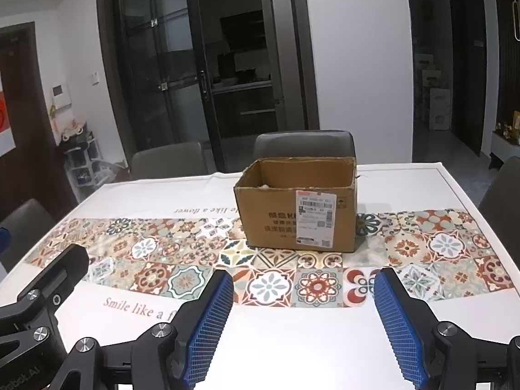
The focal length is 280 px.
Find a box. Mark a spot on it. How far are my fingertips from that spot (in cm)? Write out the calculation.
Where the fingertips would meet: at (305, 277), depth ≈ 12.9 cm
Box: at (307, 176), depth ≈ 64.1 cm
Forward = object depth - fingertip depth = 64.1 - 12.9 = 51.2 cm
Right of the fingertips ≈ 1.0 cm
Down from the fingertips ≈ -8.9 cm
Straight-line distance = √(forward² + right² + down²) = √(51.2² + 1.0² + (-8.9)²) = 52.0 cm
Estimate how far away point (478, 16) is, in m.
2.02
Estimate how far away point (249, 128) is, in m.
3.67
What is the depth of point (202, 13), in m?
3.08
